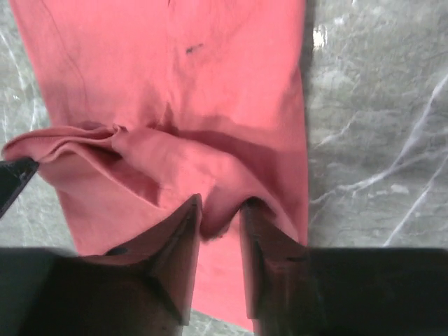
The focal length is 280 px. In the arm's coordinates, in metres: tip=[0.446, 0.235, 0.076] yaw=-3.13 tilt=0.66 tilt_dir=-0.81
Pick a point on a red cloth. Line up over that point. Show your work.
Red cloth: pixel (173, 97)
Spot straight below the gripper: (219, 200)
Offset right in the image: about -0.060 m
Offset up in the image: about 0.045 m
Image right, in the arm's axes = (cos(yaw), sin(yaw)) = (cos(-3.13), sin(-3.13)) = (-1.000, -0.012)
Image up, in the arm's axes = (-sin(yaw), cos(yaw)) = (0.012, -1.000)
Move = offset right * image right + offset up * image up = -0.060 * (-1.000, -0.012) + 0.045 * (0.012, -1.000) = (0.061, -0.044) m
New position = tip + move = (0.446, 0.235) + (0.061, -0.044) = (0.507, 0.191) m
Distance to move = sqrt(0.061^2 + (-0.044)^2) = 0.075 m
Lined up before moving (within 0.02 m)? 0.075 >= 0.02, so no
